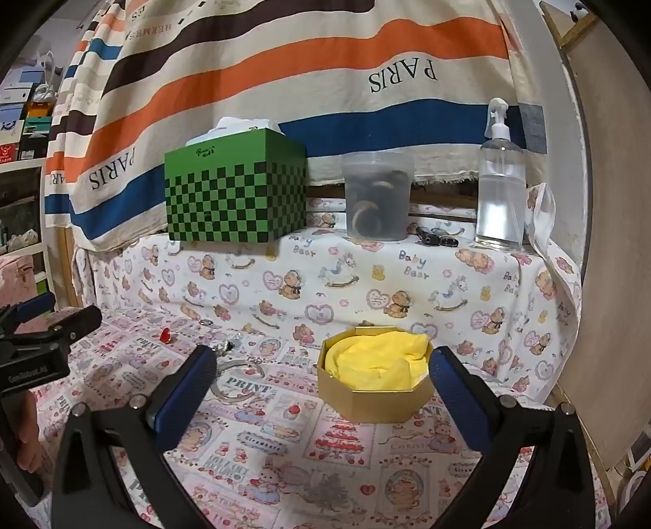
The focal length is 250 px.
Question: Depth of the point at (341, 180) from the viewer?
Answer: about 363 millimetres

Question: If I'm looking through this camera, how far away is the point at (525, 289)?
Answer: about 220 millimetres

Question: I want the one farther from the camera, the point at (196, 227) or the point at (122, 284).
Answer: the point at (122, 284)

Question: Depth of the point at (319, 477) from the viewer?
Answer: about 133 millimetres

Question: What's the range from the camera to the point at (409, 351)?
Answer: about 253 millimetres

